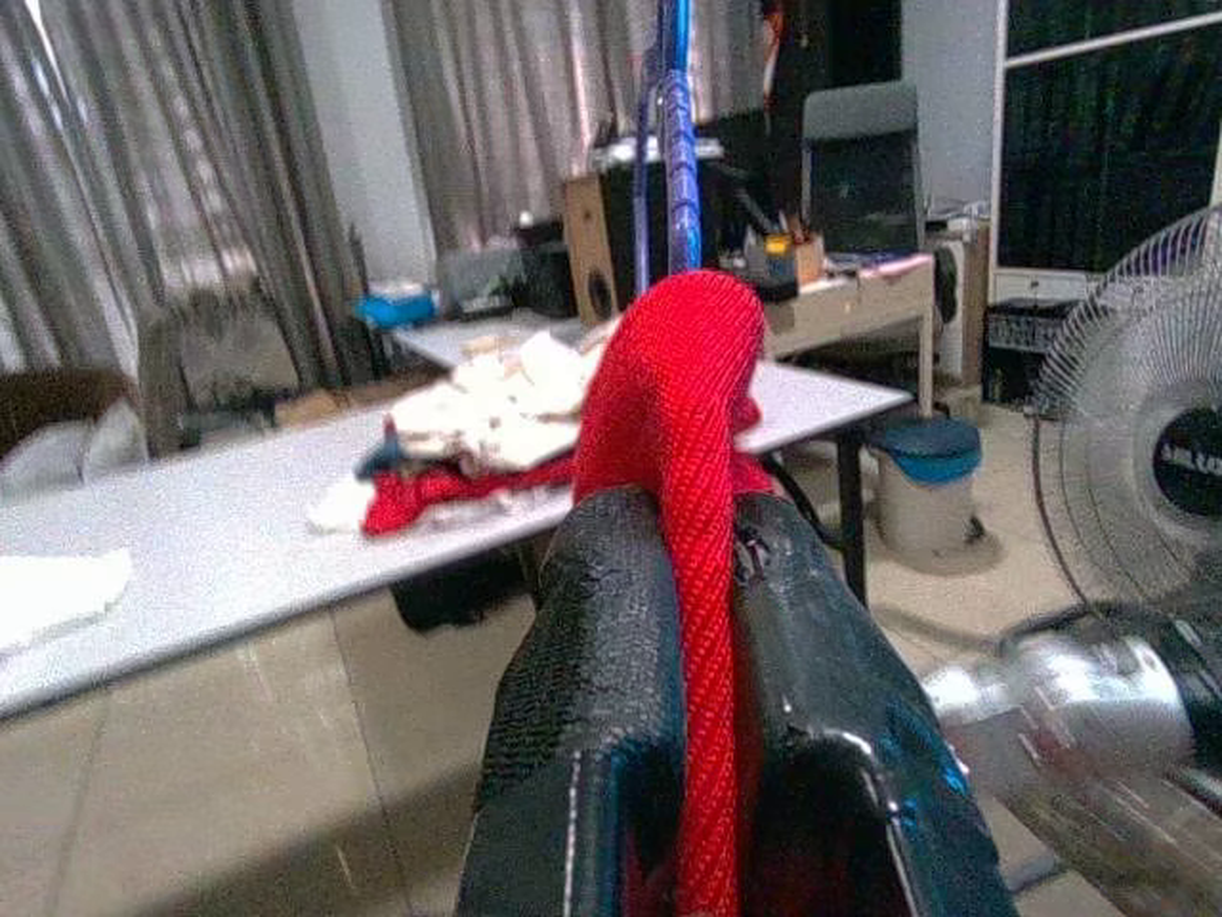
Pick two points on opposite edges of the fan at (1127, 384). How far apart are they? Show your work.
Actual size: about 36.7 cm
Endpoints: (1127, 256), (1127, 602)
Size in pixels = 602 - 256 = 346 px
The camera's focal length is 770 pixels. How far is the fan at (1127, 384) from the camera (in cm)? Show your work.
Distance from the camera = focal length * actual size / size in pixels = 770 * 36.7 / 346 = 81.7 cm
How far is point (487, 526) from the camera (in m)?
0.856
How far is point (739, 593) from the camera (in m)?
0.070
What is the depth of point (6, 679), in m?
0.688
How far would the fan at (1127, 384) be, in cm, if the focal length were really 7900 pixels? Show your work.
Distance from the camera = focal length * actual size / size in pixels = 7900 * 36.7 / 346 = 837.9 cm
